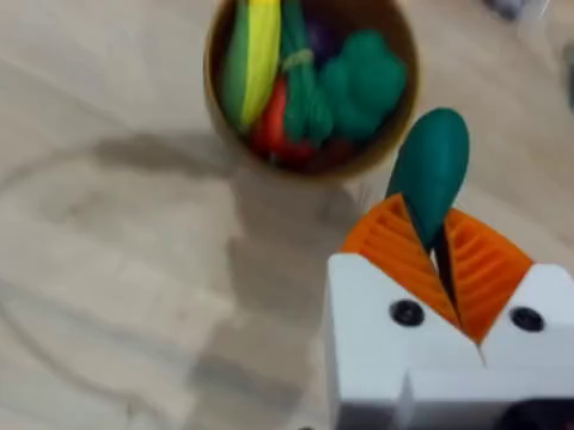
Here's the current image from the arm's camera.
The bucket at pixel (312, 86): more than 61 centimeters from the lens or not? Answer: No.
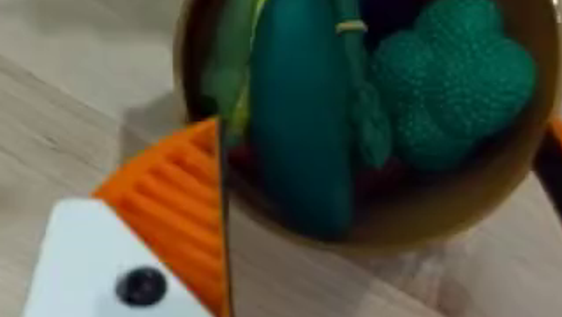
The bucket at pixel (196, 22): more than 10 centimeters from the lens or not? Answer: Yes.
